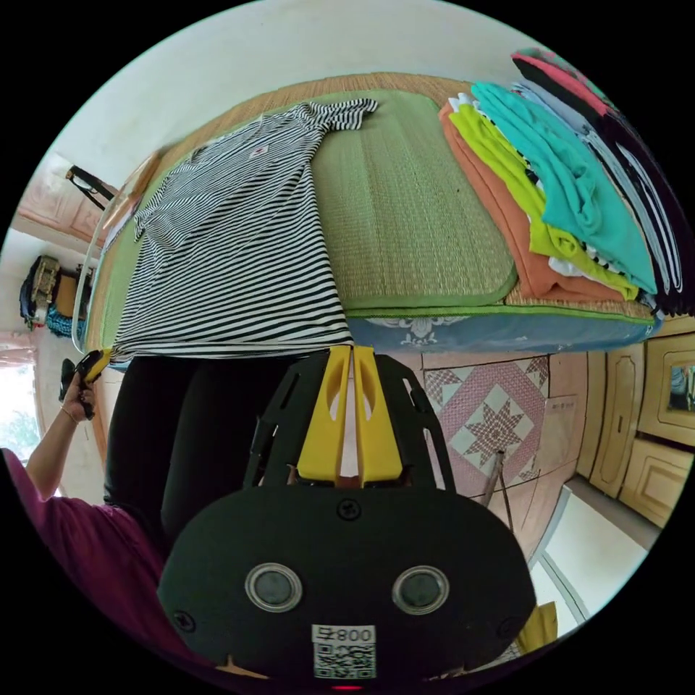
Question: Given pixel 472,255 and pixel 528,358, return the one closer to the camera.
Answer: It's pixel 472,255.

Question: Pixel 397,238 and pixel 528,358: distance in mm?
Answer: The distance is about 875 millimetres.

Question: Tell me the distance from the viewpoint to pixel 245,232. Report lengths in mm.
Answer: Roughly 274 millimetres.

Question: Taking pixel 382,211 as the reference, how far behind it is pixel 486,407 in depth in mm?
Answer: Just about 467 millimetres.

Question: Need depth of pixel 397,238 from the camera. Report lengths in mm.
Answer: 256 millimetres, roughly.

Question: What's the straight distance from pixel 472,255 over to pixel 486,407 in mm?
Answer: About 742 millimetres, straight-line.

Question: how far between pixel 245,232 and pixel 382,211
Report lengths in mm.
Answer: That's roughly 222 millimetres.

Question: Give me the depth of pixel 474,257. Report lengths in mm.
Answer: Somewhere near 233 millimetres.

